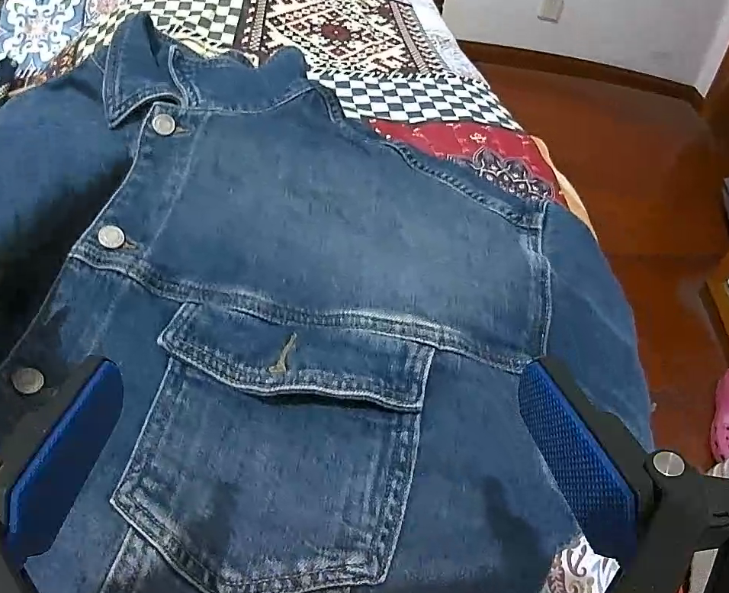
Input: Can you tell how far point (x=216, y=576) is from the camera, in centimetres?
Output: 14.1
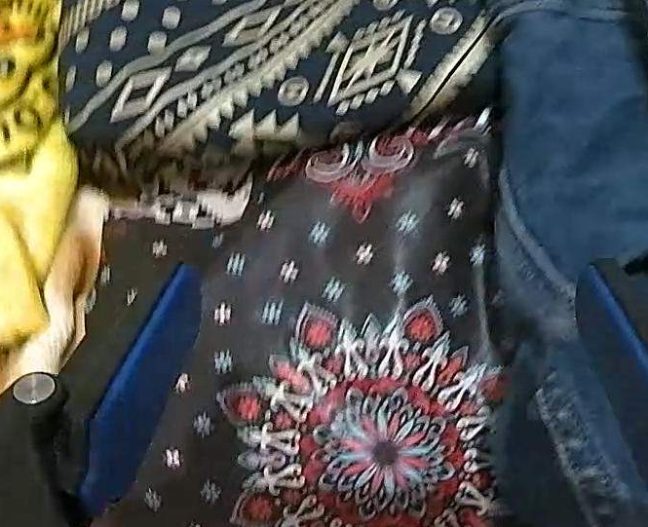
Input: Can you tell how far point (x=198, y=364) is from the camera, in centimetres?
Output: 19.8
